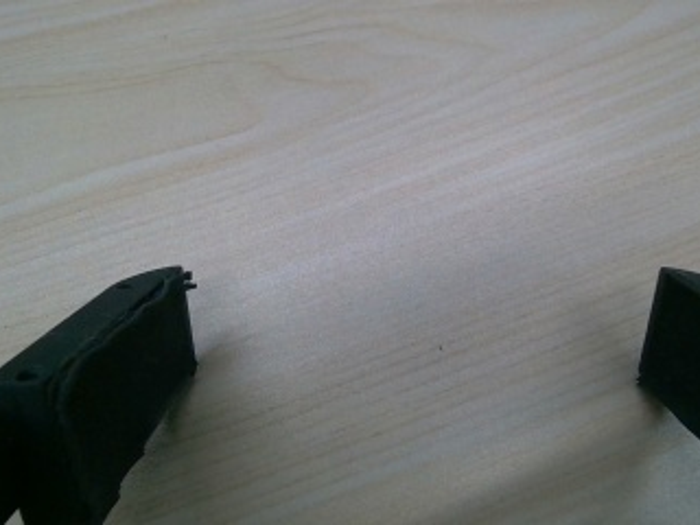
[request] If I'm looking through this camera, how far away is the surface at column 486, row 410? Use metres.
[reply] 0.096
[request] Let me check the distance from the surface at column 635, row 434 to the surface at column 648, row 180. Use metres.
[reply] 0.064
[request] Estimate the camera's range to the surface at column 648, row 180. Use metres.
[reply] 0.117
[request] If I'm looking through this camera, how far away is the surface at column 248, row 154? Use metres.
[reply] 0.128
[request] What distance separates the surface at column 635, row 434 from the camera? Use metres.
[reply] 0.092
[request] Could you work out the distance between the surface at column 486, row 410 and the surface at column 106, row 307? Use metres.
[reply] 0.073
